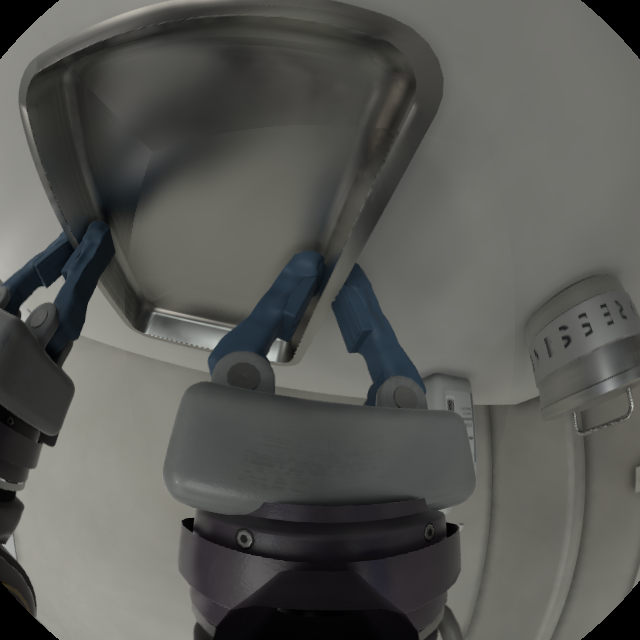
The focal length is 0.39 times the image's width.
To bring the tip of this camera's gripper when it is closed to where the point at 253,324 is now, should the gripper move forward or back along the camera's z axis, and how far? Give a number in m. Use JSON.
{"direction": "back", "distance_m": 0.041}

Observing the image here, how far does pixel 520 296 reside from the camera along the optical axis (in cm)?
17.0

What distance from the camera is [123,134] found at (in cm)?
6.0

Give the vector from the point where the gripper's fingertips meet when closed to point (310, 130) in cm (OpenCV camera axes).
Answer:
(-0.6, -4.3, -5.2)

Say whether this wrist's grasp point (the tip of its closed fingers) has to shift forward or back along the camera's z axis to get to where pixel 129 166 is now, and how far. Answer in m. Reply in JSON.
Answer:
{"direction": "back", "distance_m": 0.046}

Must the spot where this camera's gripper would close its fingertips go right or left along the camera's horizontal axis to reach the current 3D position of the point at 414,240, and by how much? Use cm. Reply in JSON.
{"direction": "right", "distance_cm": 5.6}

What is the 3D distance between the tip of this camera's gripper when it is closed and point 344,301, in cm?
2.5

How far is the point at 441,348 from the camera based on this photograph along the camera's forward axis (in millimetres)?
267

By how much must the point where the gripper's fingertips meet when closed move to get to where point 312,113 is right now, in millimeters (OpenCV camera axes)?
(-5, -46, -58)

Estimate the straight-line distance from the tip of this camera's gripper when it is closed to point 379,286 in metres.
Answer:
0.075

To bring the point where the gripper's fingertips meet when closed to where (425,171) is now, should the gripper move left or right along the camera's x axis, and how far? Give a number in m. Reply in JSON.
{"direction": "right", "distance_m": 0.050}

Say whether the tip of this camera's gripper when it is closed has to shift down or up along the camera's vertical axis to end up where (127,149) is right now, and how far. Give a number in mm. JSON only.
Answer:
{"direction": "up", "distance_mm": 51}

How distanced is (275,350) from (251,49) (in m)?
0.189

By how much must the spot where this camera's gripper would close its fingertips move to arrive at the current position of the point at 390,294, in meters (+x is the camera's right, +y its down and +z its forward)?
(0.053, 0.003, 0.069)

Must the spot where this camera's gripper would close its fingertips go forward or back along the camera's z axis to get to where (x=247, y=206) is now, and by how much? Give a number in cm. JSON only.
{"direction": "back", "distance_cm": 2.2}

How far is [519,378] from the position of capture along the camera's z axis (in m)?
0.363

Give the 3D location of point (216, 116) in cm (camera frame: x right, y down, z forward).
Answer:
(-3.7, -7.3, 6.2)

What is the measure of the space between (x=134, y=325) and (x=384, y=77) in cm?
22.0

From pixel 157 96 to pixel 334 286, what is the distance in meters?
0.109

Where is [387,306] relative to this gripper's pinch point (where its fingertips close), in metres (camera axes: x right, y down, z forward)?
(0.054, 0.012, 0.084)
